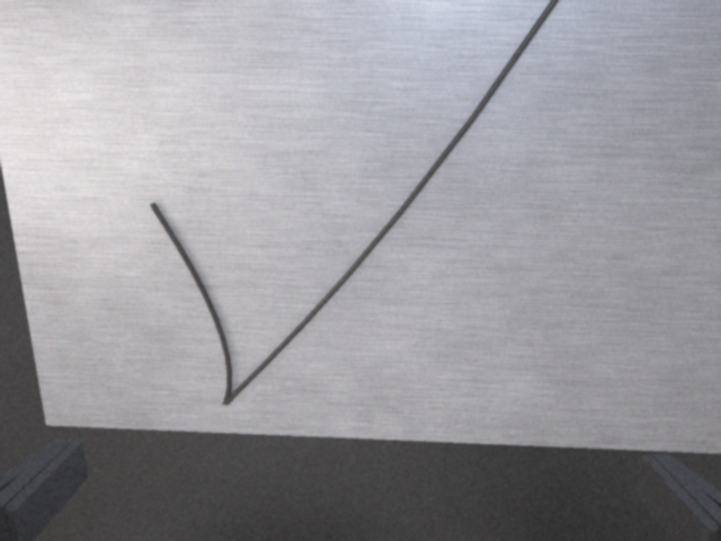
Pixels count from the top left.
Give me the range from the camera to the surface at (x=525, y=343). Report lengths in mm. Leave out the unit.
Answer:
371
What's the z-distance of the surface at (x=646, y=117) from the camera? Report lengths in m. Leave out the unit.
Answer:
0.324
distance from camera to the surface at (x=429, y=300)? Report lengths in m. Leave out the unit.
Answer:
0.365
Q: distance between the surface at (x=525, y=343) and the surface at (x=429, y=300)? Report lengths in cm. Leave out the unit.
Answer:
8.5
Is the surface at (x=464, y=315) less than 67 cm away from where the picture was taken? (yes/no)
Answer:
yes
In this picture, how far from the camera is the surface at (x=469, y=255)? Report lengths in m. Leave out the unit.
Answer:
0.354
